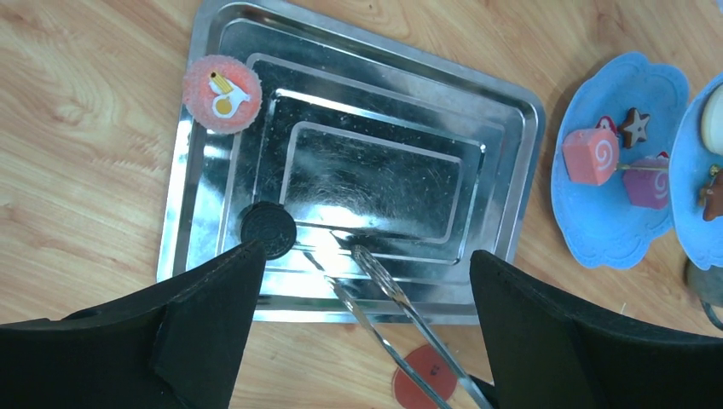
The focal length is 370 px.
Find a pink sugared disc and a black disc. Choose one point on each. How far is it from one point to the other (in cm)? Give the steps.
Pink sugared disc: at (222, 93), depth ≈ 24.7 cm
Black disc: at (268, 229), depth ≈ 30.3 cm
Gap in the image plane ≈ 9.7 cm
Depth gap = 30.3 - 24.7 = 5.6 cm
Total distance = sqrt(gap in the image plane^2 + depth gap^2) = sqrt(9.7^2 + 5.6^2) = 11.2 cm
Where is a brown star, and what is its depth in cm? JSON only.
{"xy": [634, 126], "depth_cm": 44.3}
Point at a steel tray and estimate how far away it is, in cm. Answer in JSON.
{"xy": [503, 170], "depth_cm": 39.8}
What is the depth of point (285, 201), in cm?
31.7
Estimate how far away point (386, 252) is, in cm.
36.3
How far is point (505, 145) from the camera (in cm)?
39.3
